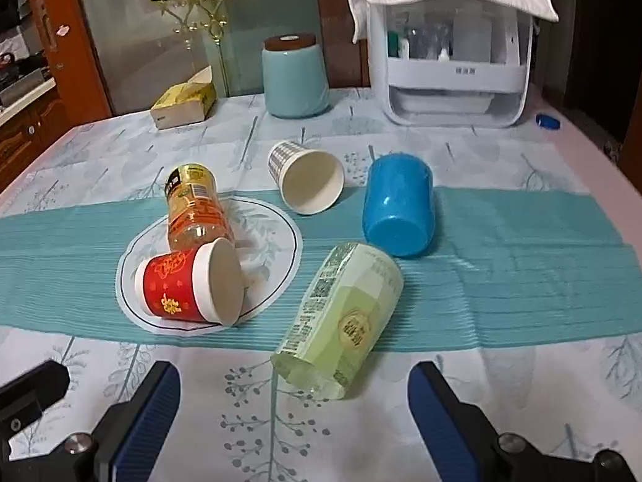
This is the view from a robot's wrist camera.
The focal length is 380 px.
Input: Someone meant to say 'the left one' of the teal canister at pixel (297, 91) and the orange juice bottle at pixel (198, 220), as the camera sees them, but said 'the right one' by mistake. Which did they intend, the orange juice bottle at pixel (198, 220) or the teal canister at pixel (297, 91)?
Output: The orange juice bottle
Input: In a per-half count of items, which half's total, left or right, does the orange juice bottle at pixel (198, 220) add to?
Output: Left
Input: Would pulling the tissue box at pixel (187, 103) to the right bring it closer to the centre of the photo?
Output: Yes
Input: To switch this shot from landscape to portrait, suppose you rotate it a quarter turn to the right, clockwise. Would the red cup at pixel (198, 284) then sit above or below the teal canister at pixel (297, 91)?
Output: Above
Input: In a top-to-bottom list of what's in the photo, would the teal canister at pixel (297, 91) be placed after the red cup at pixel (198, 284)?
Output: No
